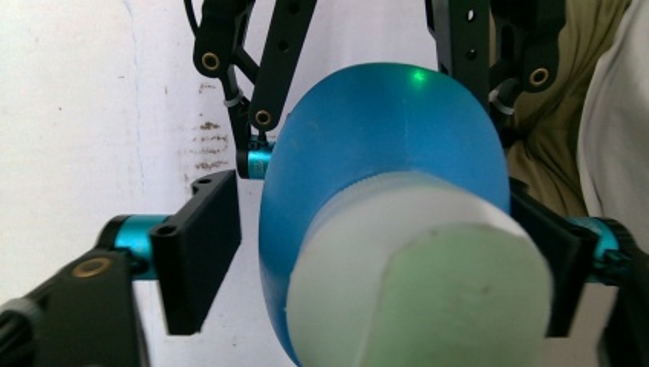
Work out how far the point at 554,92 is from the camera's viewpoint. (in millimetres) A rough figure will do.

Approx. 405mm.

I'd like the distance from the camera to the point at 167,152. (in millimetres) A rough figure will do.

Approx. 291mm.

Who is nearer to the camera, the point at 86,331 or the point at 522,86?

The point at 86,331.

need distance the point at 293,138 to the point at 86,331
(in millimetres) A rough figure will do.

Approx. 47mm.

